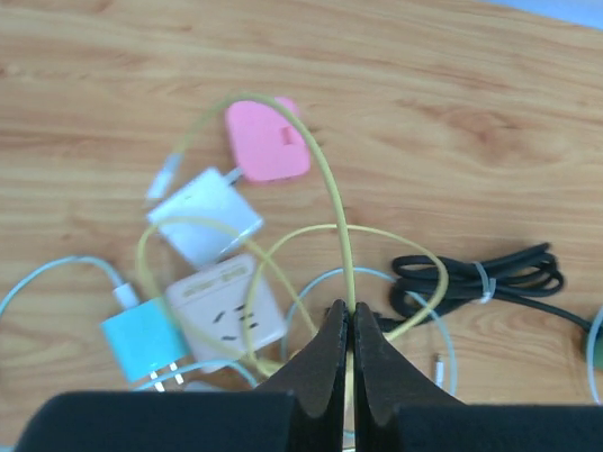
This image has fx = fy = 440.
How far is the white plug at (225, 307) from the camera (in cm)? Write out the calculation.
Real span ≈ 5.4 cm
Edges: (207, 269), (245, 350)
Span in the image = √((245 − 207)² + (350 − 269)²) = 89 px
Depth = focal length × real span ÷ span in the image = 440 × 5.4 ÷ 89 = 26.7 cm
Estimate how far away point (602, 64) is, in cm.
48.9
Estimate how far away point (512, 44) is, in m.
0.450
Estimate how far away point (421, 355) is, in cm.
35.7
